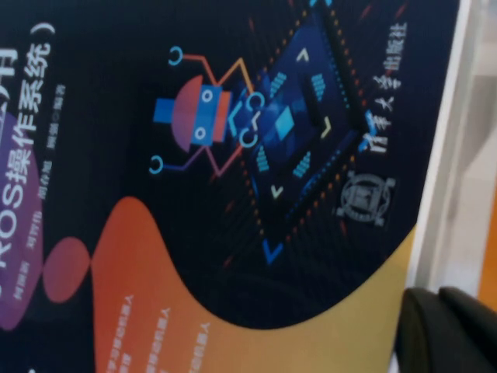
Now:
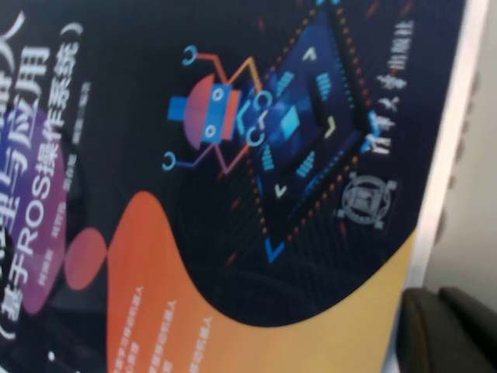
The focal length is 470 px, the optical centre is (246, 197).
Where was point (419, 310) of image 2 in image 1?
on the gripper
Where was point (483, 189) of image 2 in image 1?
hidden
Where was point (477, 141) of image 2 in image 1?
hidden
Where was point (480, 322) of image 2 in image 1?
on the gripper
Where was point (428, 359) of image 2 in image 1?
on the gripper
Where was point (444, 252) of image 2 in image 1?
hidden
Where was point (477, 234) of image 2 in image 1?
hidden
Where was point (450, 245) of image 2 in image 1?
hidden
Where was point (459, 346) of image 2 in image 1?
on the gripper
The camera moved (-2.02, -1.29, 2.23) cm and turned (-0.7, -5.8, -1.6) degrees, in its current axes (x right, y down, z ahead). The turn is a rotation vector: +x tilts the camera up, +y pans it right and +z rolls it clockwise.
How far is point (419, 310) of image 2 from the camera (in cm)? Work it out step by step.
In image 1: it moves with the camera, so can't triangulate
Depth: about 10.3 cm
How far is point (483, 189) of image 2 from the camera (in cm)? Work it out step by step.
In image 1: hidden, so can't triangulate
Depth: about 13.1 cm
